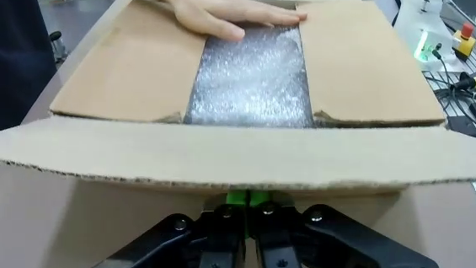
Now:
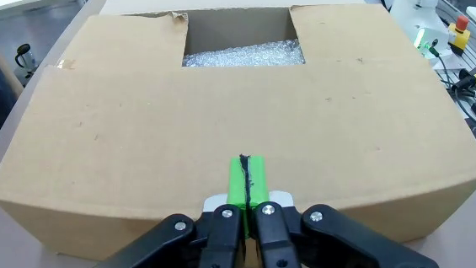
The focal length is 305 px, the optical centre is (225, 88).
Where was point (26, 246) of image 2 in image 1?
[60, 178]
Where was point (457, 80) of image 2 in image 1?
[456, 81]
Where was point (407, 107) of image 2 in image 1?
[375, 73]
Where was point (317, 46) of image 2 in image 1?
[311, 30]
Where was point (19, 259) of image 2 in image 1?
[52, 188]
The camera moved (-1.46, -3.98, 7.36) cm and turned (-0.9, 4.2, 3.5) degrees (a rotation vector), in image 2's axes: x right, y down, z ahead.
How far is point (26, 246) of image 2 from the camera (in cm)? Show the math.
In image 1: (60, 178)
Lens distortion: too large to triangulate
Depth ≈ 21.8 cm
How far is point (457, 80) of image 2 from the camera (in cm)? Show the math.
In image 1: (456, 81)
Lens distortion: too large to triangulate
Depth ≈ 60.1 cm
